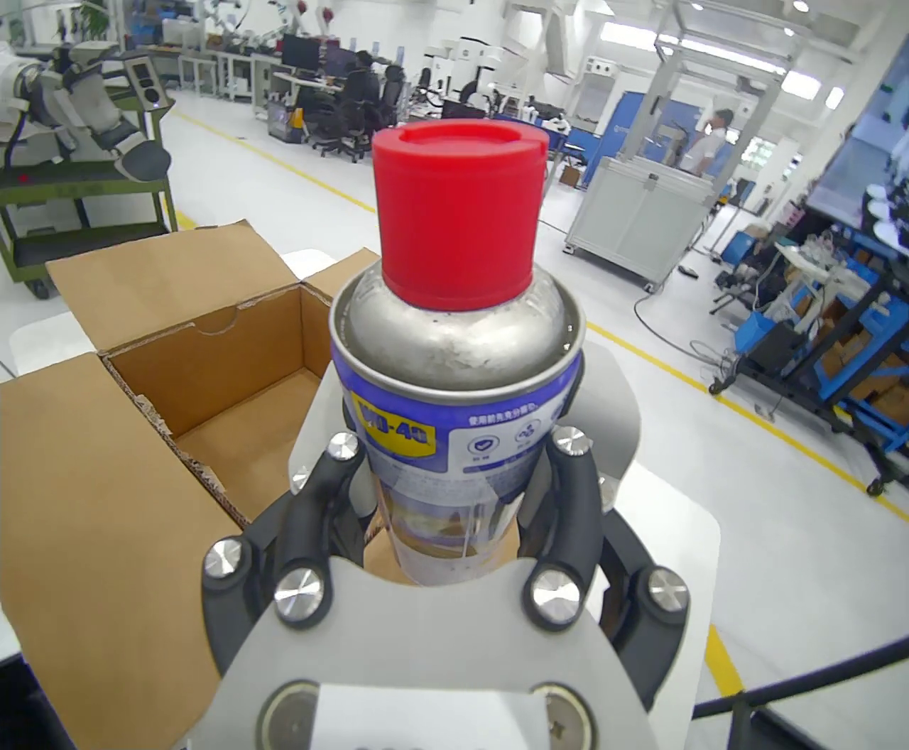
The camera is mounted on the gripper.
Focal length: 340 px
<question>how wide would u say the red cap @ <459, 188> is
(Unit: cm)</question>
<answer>Around 3.2 cm</answer>
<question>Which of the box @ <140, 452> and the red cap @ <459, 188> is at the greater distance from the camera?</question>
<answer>The box</answer>
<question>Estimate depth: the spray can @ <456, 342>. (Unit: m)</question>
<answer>Around 0.071 m</answer>
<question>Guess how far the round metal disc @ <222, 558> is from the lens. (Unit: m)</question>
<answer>Around 0.070 m</answer>
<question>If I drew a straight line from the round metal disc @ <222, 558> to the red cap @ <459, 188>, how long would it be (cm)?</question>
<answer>Around 8.9 cm</answer>
